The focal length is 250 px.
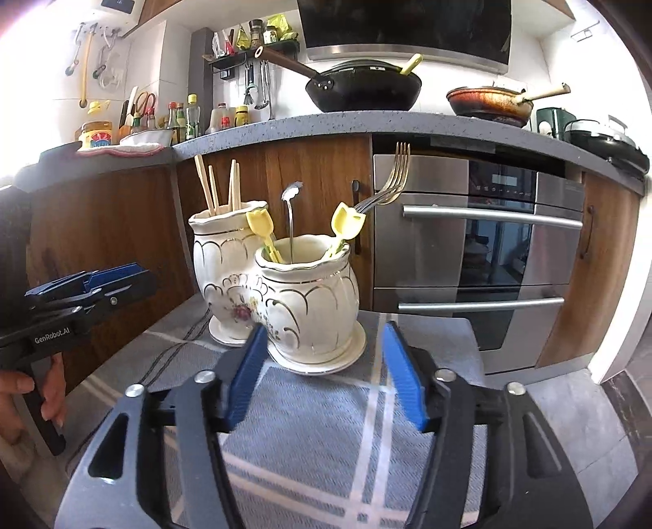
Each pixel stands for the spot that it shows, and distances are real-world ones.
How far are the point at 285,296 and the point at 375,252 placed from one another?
36.7 centimetres

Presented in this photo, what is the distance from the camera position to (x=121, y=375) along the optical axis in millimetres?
204

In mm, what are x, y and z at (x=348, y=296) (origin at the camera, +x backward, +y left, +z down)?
(-202, -20, 24)

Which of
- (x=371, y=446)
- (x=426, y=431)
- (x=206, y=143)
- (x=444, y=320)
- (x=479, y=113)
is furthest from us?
(x=479, y=113)

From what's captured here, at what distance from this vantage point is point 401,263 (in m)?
0.52

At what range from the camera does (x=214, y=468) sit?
0.04m

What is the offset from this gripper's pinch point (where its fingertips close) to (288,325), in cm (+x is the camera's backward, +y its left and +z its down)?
(-6.1, 2.8, 0.9)

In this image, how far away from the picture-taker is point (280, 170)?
0.49 metres

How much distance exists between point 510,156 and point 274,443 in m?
0.69

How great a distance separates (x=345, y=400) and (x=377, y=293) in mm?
380

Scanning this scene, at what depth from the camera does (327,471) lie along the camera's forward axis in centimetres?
13.3

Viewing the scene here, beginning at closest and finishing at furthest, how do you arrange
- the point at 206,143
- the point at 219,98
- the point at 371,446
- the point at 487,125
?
the point at 371,446
the point at 487,125
the point at 206,143
the point at 219,98

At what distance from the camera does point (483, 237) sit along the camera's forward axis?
0.47 metres

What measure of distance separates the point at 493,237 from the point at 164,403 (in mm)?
597

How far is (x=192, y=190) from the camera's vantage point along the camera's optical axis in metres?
0.53

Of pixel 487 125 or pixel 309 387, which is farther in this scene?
pixel 487 125

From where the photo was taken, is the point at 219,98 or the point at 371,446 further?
the point at 219,98

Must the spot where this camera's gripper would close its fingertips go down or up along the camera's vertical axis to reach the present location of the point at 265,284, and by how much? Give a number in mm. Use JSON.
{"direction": "up", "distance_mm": 22}

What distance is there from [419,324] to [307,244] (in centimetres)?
16.7

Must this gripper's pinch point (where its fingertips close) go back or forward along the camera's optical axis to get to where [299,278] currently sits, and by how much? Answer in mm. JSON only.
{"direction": "forward", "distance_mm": 53}

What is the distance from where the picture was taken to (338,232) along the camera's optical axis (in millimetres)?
197

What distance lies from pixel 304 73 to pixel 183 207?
17.89 inches

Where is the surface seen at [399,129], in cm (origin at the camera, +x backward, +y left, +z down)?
(-39.5, -13.9, -25.1)

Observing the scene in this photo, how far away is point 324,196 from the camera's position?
494 mm

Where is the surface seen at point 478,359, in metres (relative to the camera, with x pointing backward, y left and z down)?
(-0.217, -0.165, 0.099)

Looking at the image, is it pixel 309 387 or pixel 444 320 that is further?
pixel 444 320

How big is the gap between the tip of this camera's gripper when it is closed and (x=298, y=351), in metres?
0.09
